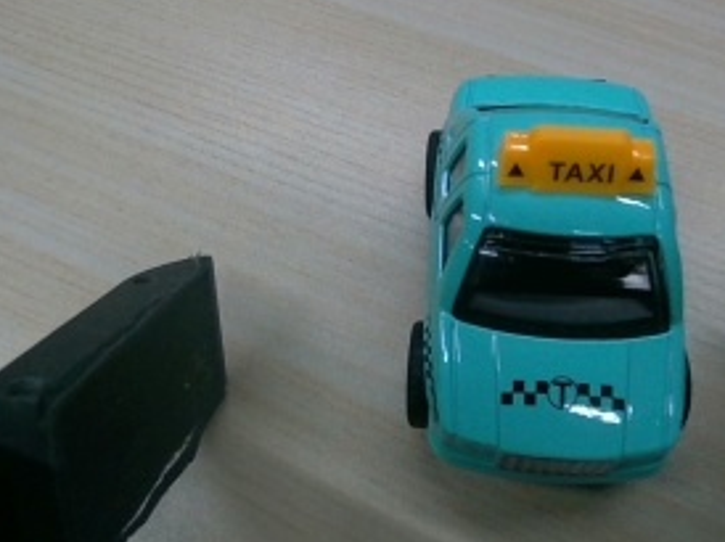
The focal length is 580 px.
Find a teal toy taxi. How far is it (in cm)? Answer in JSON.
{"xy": [551, 360], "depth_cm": 7.5}
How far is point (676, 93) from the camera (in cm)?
12.8
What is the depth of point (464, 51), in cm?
13.3
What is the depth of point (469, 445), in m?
0.07
